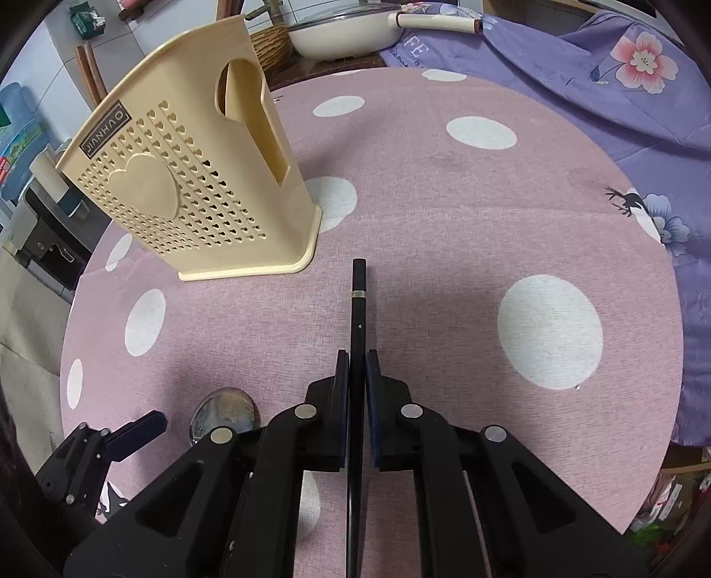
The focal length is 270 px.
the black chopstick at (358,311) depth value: 13.9 cm
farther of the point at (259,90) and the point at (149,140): the point at (259,90)
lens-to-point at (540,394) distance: 10.9 cm
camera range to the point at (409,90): 29.7 cm
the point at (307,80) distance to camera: 42.5 cm
